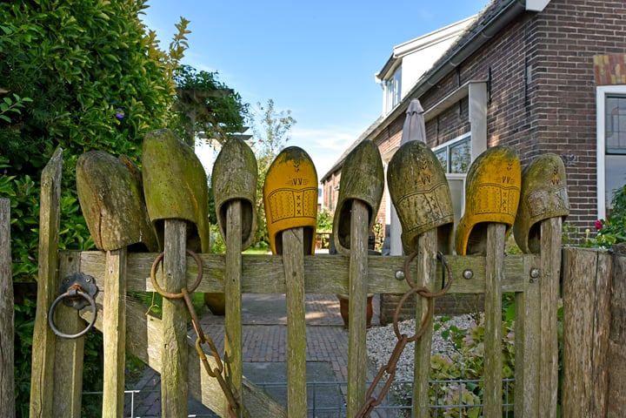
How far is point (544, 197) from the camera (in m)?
1.312
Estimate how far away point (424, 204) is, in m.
1.234
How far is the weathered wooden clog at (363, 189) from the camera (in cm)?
122.1
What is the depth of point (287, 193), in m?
1.189
